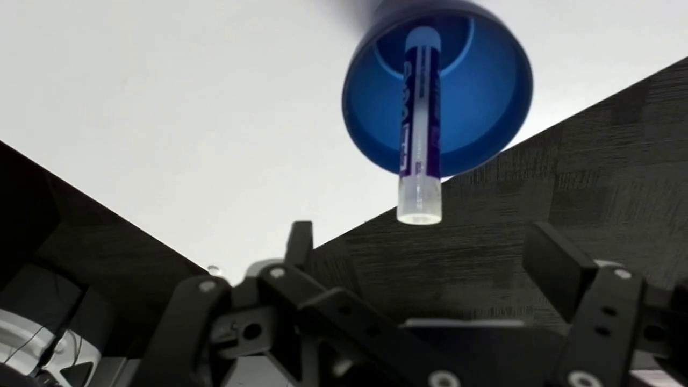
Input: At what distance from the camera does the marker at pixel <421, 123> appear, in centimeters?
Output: Approx. 17.3 centimeters.
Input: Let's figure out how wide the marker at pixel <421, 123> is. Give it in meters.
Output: Approx. 0.017 meters.
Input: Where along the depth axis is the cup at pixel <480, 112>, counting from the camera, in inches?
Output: Approx. 7.3 inches.
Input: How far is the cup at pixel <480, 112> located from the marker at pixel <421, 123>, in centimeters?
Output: Approx. 3.4 centimeters.
